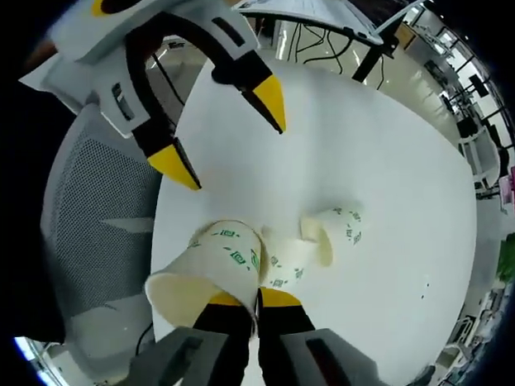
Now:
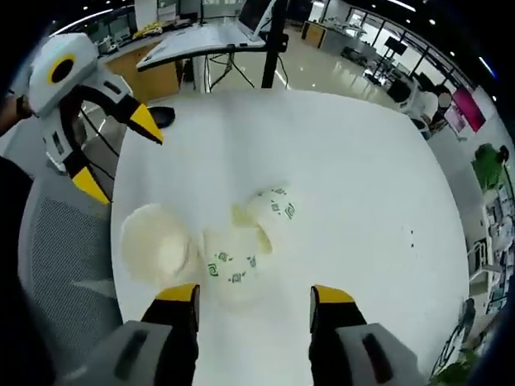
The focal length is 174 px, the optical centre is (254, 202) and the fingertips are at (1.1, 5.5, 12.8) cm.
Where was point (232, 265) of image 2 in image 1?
[278, 272]
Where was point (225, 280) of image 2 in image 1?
[267, 282]
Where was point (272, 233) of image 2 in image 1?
[335, 253]
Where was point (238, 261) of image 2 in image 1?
[285, 270]
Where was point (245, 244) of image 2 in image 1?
[299, 256]
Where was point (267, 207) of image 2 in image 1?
[341, 230]
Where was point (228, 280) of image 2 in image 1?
[270, 282]
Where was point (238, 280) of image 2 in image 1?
[279, 285]
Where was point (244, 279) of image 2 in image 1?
[284, 286]
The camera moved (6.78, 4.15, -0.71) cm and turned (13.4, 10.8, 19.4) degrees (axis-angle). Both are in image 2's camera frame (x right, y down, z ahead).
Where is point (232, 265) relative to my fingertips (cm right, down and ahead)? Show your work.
Same point in image 1: (278, 272)
Lens distortion: too large to triangulate
Depth by eye ≈ 17.4 cm
Right of the camera ≈ -2.3 cm
Down from the camera ≈ 6.8 cm
From the fingertips = (right, down, depth) - fingertips = (-2.3, 6.8, 17.4) - (1.1, 5.5, 12.8) = (-3.4, 1.3, 4.6) cm
Would closing now pinch that exact spot? no
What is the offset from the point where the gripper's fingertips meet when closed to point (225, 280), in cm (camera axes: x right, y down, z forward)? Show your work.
Same point in image 1: (267, 282)
Lens distortion: too large to triangulate
Depth by eye ≈ 17.0 cm
Right of the camera ≈ -3.1 cm
Down from the camera ≈ 8.4 cm
From the fingertips = (right, down, depth) - fingertips = (-3.1, 8.4, 17.0) - (1.1, 5.5, 12.8) = (-4.2, 2.9, 4.2) cm
Would closing now pinch that exact spot? no
